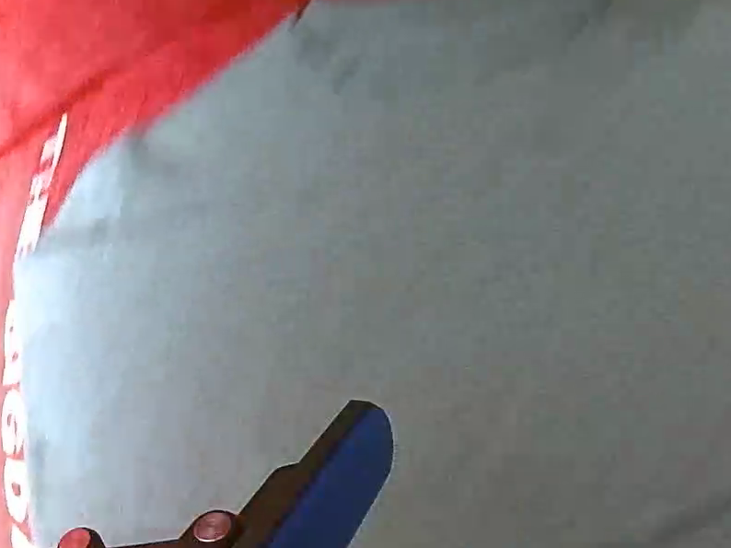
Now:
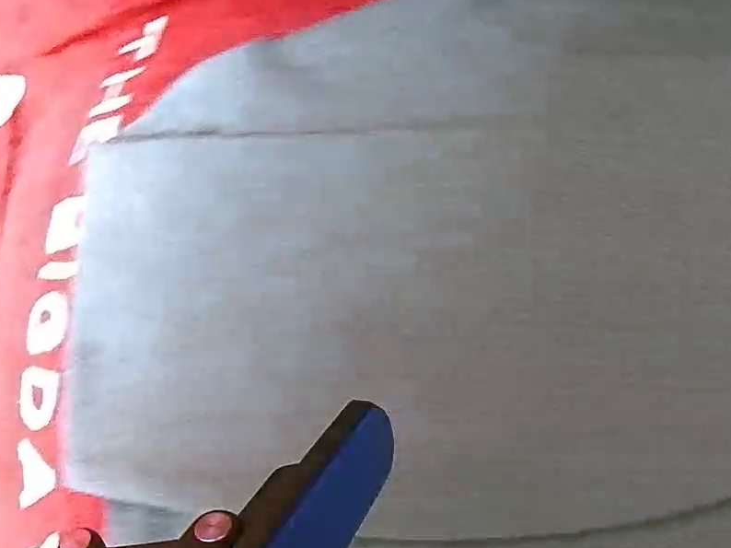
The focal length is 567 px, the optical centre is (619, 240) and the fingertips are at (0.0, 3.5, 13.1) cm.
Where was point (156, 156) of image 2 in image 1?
[71, 254]
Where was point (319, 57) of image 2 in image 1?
[188, 135]
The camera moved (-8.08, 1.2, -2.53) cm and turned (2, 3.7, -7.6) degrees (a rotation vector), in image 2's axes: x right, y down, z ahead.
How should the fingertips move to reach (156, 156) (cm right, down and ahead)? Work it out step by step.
Same point in image 1: (71, 254)
Lens distortion: too large to triangulate
Depth: about 18.8 cm
Right of the camera: about -20.6 cm
Down from the camera: about -3.7 cm
From the fingertips = (right, down, depth) - fingertips = (-20.6, -3.7, 18.8) - (0.0, 3.5, 13.1) = (-20.6, -7.2, 5.7) cm
If I closed now, would that point be between the fingertips? no
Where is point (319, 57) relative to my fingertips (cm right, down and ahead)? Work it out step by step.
Same point in image 1: (188, 135)
Lens distortion: too large to triangulate
Depth: about 20.7 cm
Right of the camera: about -12.7 cm
Down from the camera: about -7.7 cm
From the fingertips = (right, down, depth) - fingertips = (-12.7, -7.7, 20.7) - (0.0, 3.5, 13.1) = (-12.7, -11.2, 7.6) cm
If I closed now, would that point be between the fingertips? no
